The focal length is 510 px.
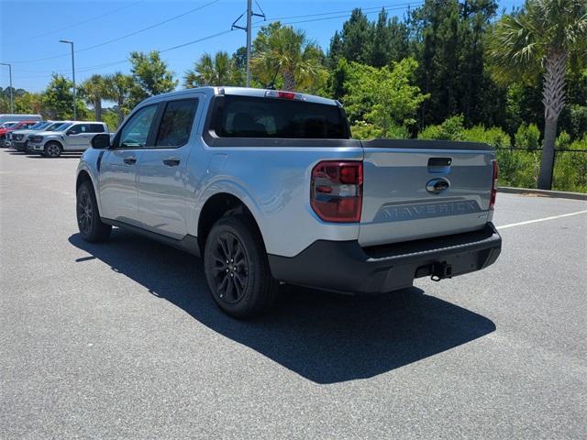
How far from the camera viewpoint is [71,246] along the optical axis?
671 centimetres

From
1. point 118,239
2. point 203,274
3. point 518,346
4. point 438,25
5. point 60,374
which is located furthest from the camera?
point 438,25

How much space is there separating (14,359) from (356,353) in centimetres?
232

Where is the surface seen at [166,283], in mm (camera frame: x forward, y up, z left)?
(5105, -641, 1277)

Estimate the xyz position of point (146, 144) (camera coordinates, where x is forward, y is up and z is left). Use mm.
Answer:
(5445, 811, 1578)

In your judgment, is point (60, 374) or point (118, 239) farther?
point (118, 239)

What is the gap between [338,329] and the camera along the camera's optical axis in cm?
404

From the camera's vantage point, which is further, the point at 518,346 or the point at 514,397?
the point at 518,346

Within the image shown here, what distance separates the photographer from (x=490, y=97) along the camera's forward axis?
127 feet

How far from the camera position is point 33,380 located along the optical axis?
3102 millimetres

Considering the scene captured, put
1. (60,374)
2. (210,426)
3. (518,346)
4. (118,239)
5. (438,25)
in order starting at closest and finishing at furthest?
(210,426)
(60,374)
(518,346)
(118,239)
(438,25)

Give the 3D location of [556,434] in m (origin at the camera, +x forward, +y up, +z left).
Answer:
(2.66, -1.12, -1.38)

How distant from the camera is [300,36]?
27500mm

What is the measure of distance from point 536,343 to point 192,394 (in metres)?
2.59

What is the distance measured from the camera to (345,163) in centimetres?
326

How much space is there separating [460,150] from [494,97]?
126ft

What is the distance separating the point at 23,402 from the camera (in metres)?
2.85

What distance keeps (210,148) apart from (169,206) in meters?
0.86

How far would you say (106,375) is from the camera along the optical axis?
3186mm

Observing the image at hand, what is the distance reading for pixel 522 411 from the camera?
287 cm

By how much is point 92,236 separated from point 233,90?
10.6 feet

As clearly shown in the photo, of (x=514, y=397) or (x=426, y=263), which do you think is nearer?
(x=514, y=397)

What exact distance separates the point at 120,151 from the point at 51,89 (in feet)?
174
